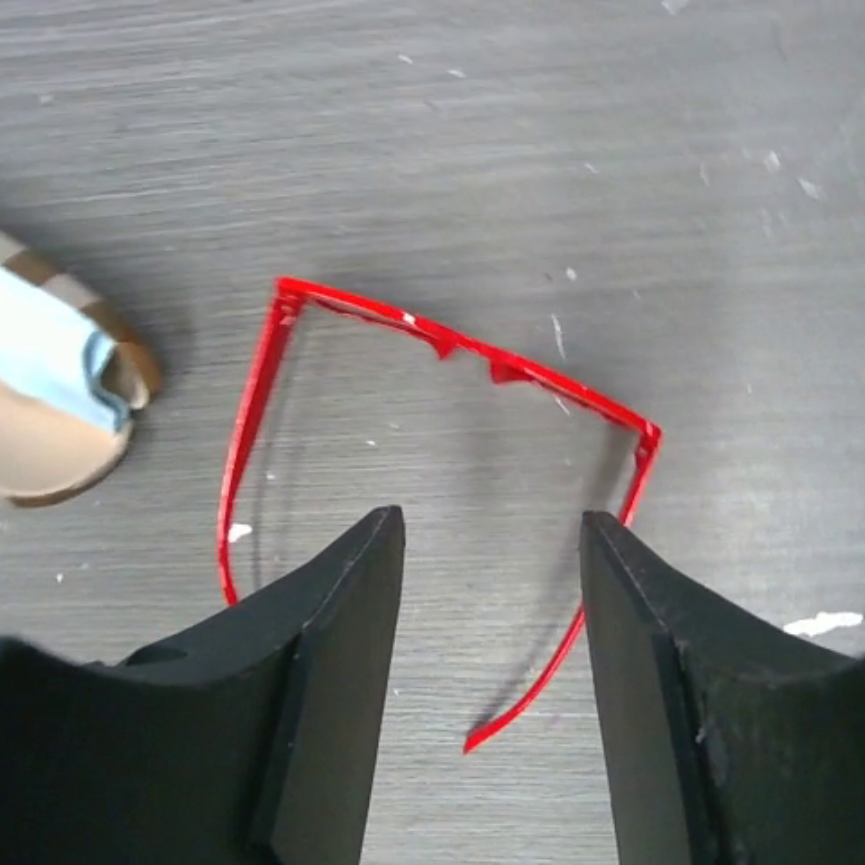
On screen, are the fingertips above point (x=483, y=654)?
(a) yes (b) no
a
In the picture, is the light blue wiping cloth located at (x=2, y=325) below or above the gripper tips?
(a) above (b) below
a
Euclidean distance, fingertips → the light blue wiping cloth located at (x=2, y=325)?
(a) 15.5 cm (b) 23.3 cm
b
